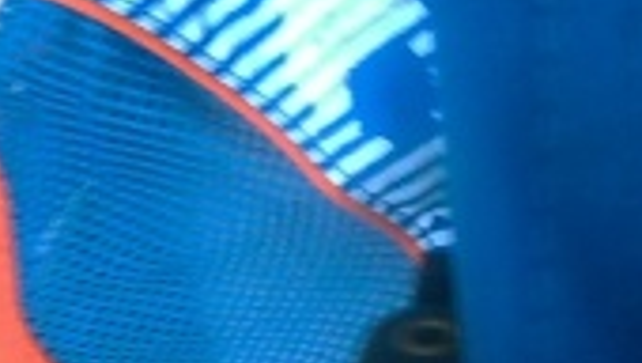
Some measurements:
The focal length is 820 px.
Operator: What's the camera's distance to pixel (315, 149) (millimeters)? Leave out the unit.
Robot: 106
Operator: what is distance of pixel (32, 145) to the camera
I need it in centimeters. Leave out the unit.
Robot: 12.0
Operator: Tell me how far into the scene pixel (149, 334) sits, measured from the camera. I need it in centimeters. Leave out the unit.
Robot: 10.3
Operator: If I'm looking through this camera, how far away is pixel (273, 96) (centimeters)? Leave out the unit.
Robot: 10.7
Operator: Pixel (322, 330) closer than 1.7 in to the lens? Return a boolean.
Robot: false
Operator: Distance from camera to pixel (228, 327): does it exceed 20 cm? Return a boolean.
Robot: false
